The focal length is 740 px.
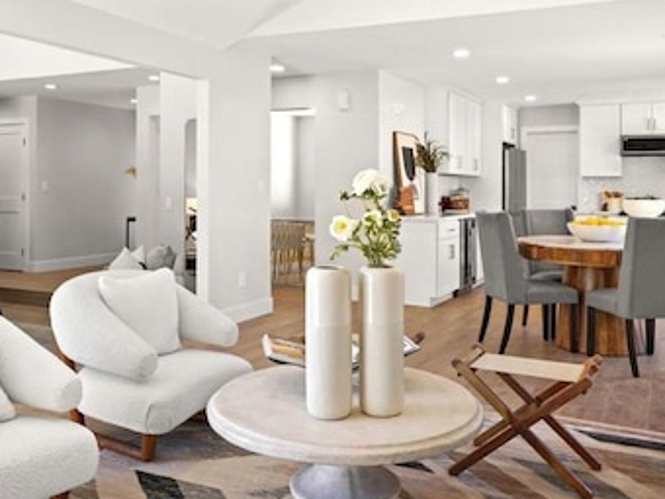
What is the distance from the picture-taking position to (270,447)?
7.01 feet

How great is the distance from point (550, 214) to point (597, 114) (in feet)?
9.85

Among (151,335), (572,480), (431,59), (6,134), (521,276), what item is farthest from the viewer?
(6,134)

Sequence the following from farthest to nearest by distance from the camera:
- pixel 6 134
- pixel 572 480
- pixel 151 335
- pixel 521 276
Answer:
pixel 6 134 → pixel 521 276 → pixel 151 335 → pixel 572 480

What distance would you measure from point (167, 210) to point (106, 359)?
509cm

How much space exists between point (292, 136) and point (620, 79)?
4.49 metres

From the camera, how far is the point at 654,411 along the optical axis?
154 inches

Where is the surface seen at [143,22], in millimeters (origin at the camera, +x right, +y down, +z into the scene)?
(-1300, -1564, 4936)

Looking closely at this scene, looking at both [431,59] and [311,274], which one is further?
[431,59]

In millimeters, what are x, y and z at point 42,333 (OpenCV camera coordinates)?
(-2266, 648, 5759)

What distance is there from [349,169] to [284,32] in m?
2.07

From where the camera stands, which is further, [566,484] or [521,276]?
[521,276]

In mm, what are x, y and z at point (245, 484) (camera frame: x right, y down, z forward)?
(-338, 901, 2916)

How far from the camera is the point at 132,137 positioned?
10.7 meters

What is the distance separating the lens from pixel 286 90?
25.3 feet

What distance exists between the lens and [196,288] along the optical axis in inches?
238

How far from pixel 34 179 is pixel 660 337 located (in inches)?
287

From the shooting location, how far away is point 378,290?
2.29 m

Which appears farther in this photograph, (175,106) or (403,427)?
(175,106)

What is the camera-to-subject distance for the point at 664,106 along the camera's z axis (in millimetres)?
8582

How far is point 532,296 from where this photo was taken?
5.09 metres

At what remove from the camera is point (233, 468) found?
306cm

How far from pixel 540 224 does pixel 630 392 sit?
257cm
